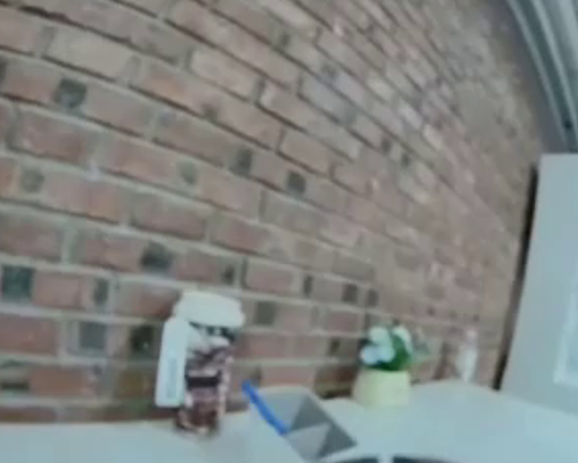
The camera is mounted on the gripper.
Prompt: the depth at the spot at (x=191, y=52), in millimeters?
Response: About 458 mm.

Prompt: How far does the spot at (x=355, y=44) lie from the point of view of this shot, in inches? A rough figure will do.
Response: About 25 in.

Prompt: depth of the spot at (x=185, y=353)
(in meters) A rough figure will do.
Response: About 0.36 m.

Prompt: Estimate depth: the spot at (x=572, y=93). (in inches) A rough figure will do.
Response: About 58 in.

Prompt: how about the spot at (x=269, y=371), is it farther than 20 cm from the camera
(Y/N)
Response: Y.

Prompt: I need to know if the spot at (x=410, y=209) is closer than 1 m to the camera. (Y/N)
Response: Y.

